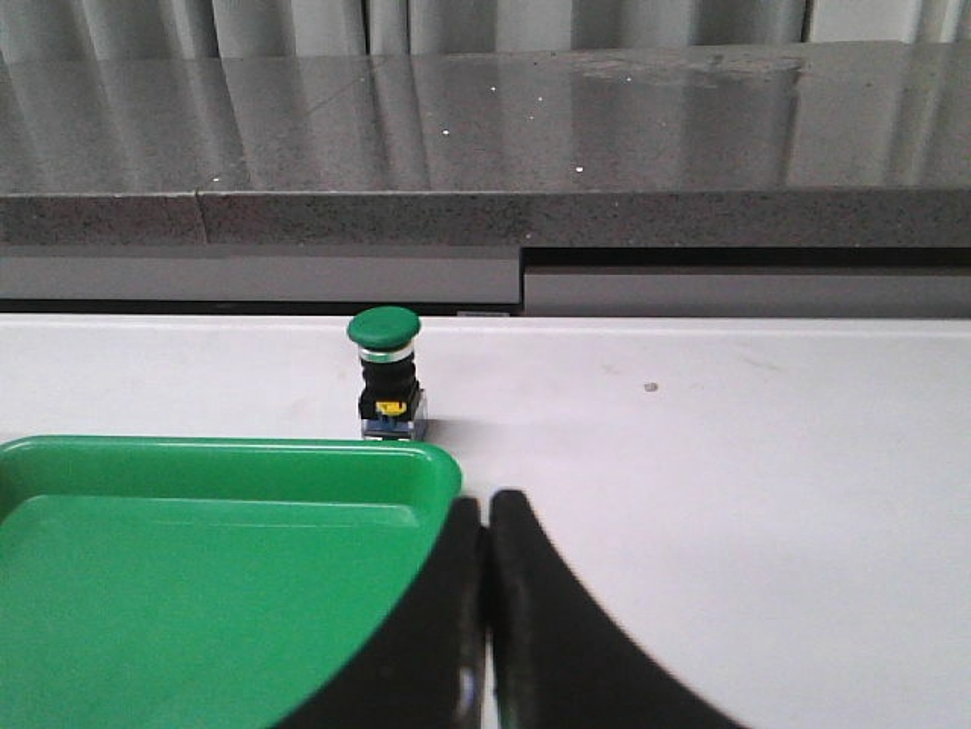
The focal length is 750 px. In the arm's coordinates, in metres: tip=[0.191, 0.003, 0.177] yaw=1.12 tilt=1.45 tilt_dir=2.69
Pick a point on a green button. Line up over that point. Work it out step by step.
Green button: at (386, 327)
Going straight down, the gripper lands: below the picture
Gap right in the picture ≈ -0.056 m
Gap up in the picture ≈ 0.257 m
Picture right, in the arm's axes = (cos(yaw), sin(yaw)) = (cos(1.12), sin(1.12)) = (0.436, 0.900)
Picture up, in the arm's axes = (-sin(yaw), cos(yaw)) = (-0.900, 0.436)
Move = gap right × picture right + gap up × picture up = -0.056 × (0.436, 0.900) + 0.257 × (-0.900, 0.436) = (-0.256, 0.062) m
Goal = tip + move = (0.191, 0.003) + (-0.256, 0.062) = (-0.065, 0.065) m
Length of the move = √((-0.256)² + 0.062²) = 0.263 m
Lined up before moving (within 0.02 m)? 0.263 ≥ 0.02, so no
